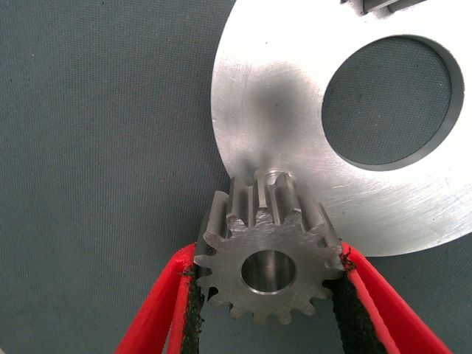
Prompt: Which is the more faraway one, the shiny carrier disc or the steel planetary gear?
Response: The shiny carrier disc.

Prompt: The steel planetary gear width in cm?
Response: 3.9 centimeters.

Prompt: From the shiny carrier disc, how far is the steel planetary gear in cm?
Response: 5.9 centimeters.

